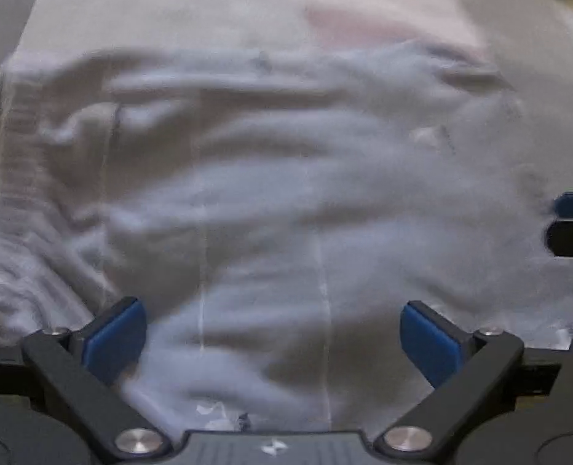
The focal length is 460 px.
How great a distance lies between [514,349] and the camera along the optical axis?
0.088 metres

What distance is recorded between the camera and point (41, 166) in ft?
0.497

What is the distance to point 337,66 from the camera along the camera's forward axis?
0.243 meters

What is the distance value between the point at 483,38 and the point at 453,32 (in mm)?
42

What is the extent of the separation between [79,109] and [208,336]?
0.336 feet

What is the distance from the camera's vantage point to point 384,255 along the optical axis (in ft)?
0.653

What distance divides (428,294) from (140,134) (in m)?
0.146

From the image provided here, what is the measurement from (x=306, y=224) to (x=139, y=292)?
0.233ft

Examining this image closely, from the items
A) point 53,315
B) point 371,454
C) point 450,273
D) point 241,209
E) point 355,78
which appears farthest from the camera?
point 355,78

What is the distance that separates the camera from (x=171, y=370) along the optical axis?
0.152 meters

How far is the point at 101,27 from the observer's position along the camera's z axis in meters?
0.223

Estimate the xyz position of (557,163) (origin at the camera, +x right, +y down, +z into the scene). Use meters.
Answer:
(0.210, -0.050, 0.306)

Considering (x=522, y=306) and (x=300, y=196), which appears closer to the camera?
(x=300, y=196)

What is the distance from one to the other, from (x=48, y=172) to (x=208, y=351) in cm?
8.8

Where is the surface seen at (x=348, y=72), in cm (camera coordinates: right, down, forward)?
(3.5, -8.9, 24.3)

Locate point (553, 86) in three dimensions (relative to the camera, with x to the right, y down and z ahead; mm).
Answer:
(265, -138, 378)

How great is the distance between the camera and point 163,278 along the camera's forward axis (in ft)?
0.540

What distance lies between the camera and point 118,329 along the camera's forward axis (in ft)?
0.386

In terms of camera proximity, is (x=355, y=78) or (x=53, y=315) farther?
(x=355, y=78)

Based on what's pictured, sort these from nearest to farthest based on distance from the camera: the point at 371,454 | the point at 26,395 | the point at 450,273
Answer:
the point at 371,454, the point at 26,395, the point at 450,273

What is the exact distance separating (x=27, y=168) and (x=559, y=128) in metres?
0.379

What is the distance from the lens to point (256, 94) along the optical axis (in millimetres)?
205

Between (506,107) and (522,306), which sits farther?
(506,107)
